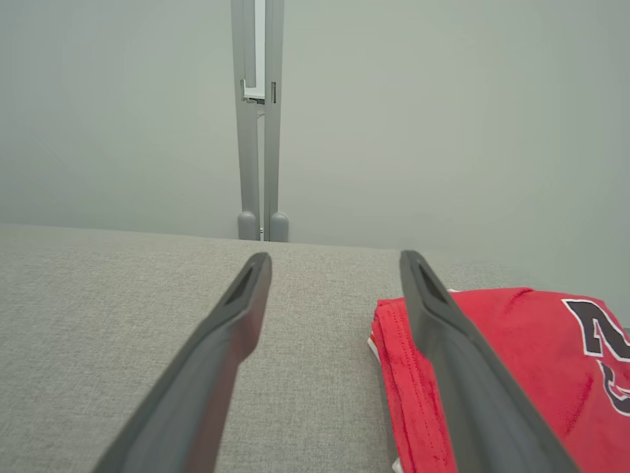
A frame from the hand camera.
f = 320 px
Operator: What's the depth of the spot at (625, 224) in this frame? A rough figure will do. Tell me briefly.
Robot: 684 millimeters from the camera.
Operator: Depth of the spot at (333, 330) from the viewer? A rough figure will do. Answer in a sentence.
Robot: Its depth is about 283 millimeters.
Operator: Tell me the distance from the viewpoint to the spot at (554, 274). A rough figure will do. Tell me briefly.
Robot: Depth: 765 millimeters.
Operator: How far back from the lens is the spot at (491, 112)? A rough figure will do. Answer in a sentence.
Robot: The camera is 582 millimeters from the spot at (491, 112).
